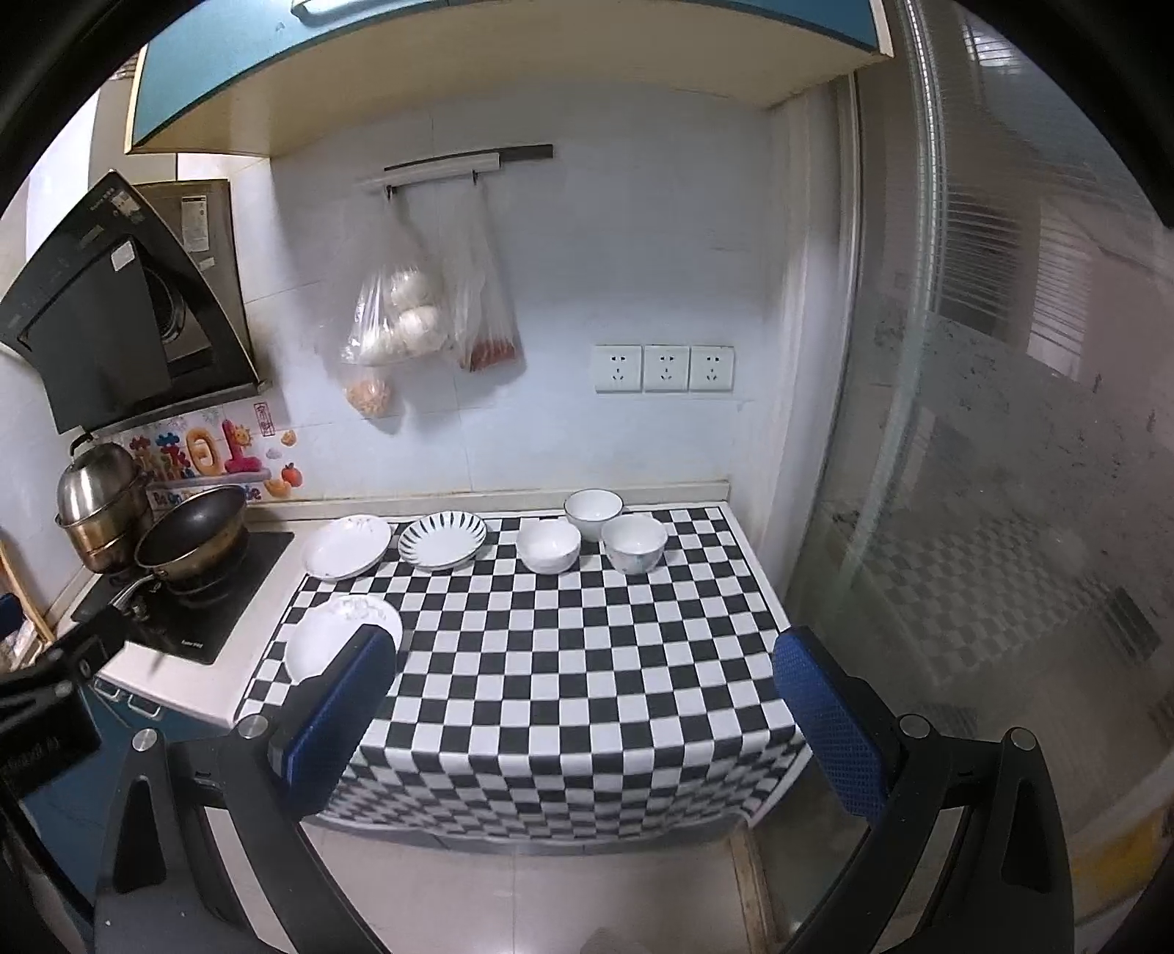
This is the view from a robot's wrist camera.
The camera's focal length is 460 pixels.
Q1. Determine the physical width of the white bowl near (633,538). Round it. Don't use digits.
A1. Twelve centimetres

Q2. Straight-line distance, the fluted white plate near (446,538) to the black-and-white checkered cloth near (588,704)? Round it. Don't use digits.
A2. Forty-seven centimetres

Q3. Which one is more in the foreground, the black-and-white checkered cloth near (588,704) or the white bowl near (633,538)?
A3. The black-and-white checkered cloth

